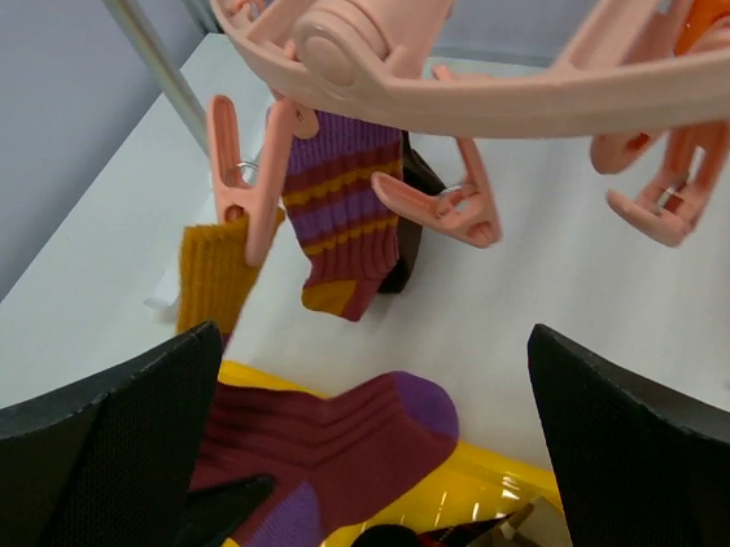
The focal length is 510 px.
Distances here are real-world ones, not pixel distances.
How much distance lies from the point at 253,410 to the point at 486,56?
533 mm

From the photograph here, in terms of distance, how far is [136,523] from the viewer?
0.101 meters

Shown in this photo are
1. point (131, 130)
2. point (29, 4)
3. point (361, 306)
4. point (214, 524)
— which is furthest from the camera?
point (131, 130)

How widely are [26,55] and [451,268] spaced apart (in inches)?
21.68

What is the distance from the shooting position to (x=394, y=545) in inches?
14.31

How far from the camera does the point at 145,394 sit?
104 mm

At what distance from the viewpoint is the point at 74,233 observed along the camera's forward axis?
0.642 m

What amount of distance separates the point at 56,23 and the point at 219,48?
209 mm

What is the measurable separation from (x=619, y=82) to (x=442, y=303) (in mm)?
383

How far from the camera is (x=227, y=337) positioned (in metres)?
0.177

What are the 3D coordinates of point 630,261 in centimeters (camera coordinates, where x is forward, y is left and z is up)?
(44.6, -23.9, 1.1)

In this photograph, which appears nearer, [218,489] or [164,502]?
[164,502]

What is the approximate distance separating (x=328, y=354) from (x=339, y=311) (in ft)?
0.232

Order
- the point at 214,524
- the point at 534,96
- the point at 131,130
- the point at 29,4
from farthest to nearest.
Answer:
the point at 131,130, the point at 29,4, the point at 214,524, the point at 534,96

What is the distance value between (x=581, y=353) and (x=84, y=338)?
56.9cm

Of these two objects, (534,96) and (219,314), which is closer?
(534,96)

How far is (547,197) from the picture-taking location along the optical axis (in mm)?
498

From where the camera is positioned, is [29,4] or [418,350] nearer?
[418,350]

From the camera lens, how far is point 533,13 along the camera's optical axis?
557mm

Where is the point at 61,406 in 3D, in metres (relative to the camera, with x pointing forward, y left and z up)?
(0.086, 0.051, -0.022)

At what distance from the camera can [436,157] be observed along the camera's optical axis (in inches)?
21.87

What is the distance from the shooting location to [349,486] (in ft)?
0.910

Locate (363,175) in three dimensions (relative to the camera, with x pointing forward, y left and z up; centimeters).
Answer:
(31.2, 0.1, 6.0)
